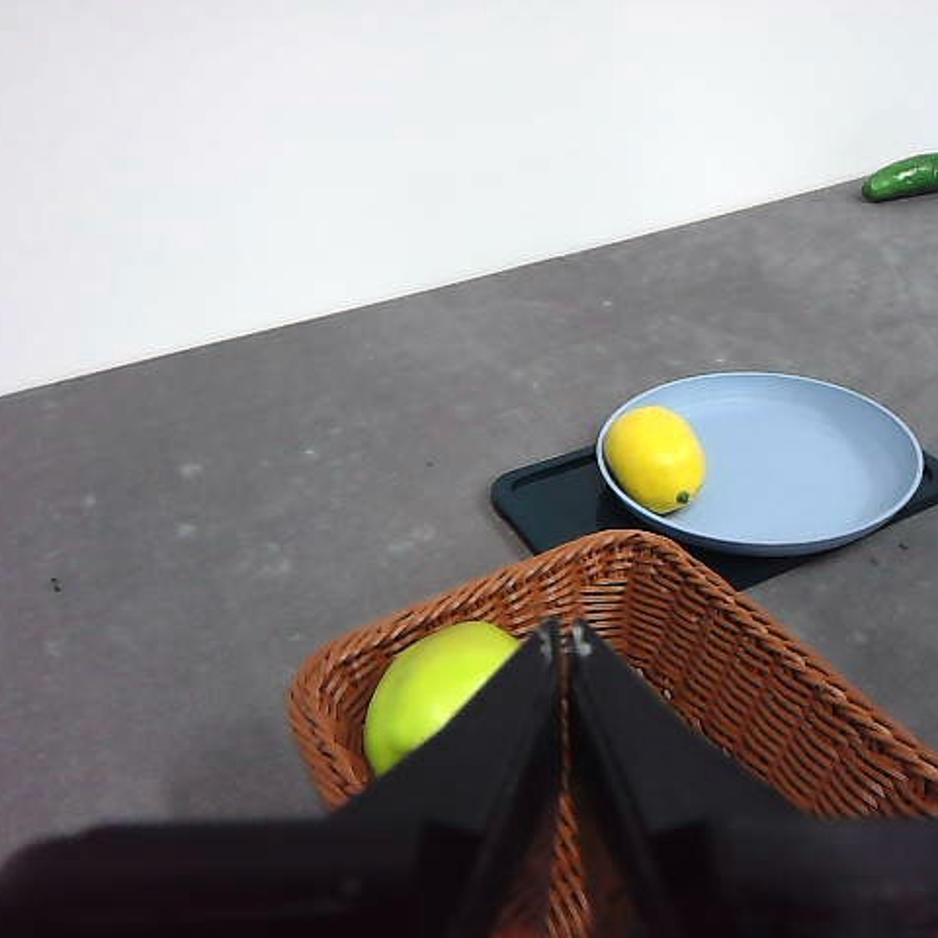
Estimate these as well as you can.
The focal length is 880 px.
Toward the brown wicker basket at (751, 684) in the image: is the plate at (811, 464) moved up or down?

down

Which is it for the green apple to reach the lemon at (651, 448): farther from the camera, or closer to it?

farther

Given that the lemon won't move, must the plate at (811, 464) go left or right to reach it?

left

